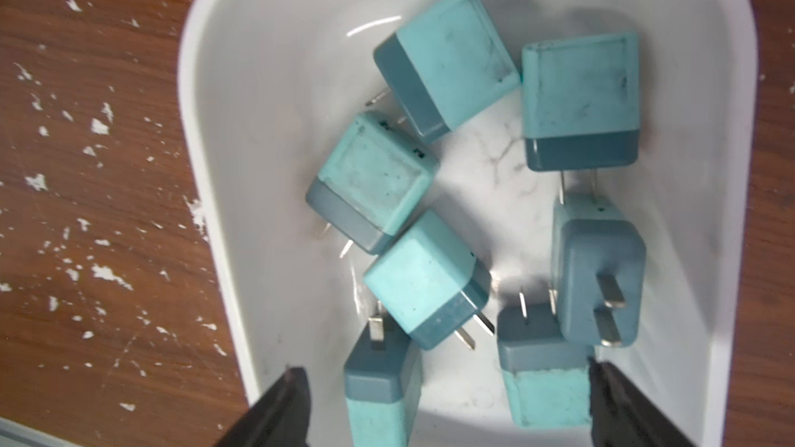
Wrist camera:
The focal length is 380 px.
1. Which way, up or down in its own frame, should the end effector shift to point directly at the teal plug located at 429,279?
down
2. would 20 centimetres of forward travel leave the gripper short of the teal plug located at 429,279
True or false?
false
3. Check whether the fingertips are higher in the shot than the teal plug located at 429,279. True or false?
false
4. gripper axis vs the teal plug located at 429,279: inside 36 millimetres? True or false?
true
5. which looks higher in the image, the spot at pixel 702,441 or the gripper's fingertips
the gripper's fingertips
